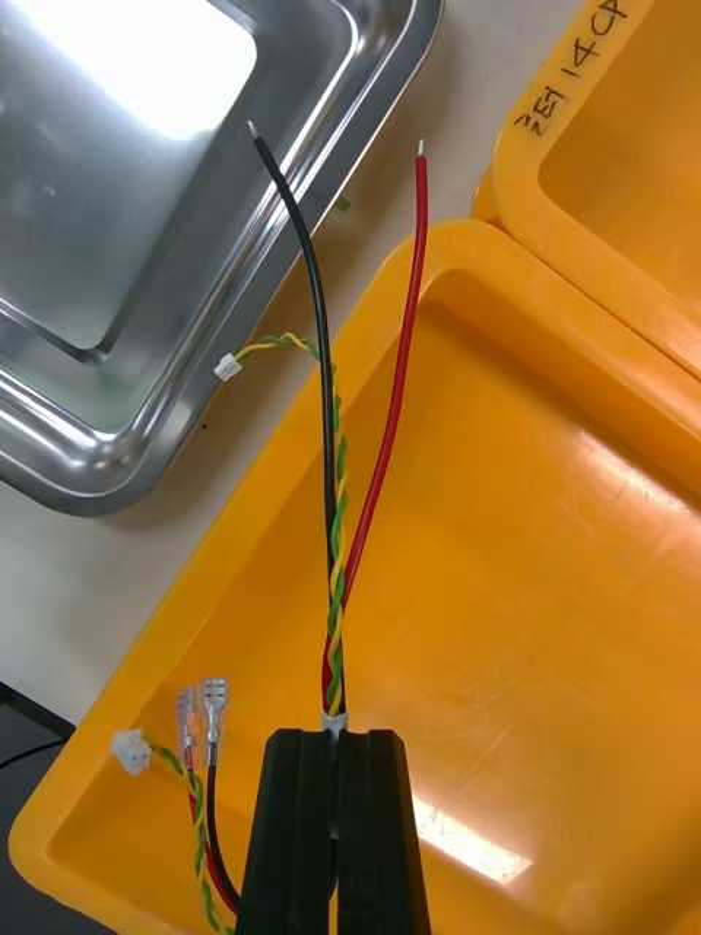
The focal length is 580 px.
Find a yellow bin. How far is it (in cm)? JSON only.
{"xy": [532, 608], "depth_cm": 27.0}
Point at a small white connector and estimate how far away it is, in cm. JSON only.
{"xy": [132, 751], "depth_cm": 22.1}
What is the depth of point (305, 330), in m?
0.247
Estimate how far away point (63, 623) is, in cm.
28.2
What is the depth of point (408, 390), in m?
0.250
